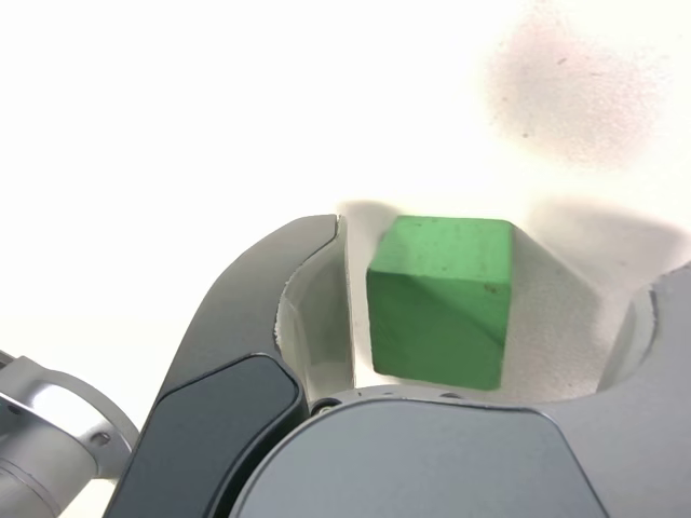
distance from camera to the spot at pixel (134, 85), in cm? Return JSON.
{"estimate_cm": 16.1}
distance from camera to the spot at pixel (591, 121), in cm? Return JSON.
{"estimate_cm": 11.7}
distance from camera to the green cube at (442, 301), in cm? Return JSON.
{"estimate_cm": 11.3}
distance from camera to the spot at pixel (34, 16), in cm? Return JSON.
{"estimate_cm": 16.1}
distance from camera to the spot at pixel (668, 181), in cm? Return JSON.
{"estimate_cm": 11.8}
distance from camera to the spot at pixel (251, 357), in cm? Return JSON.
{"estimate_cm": 7.3}
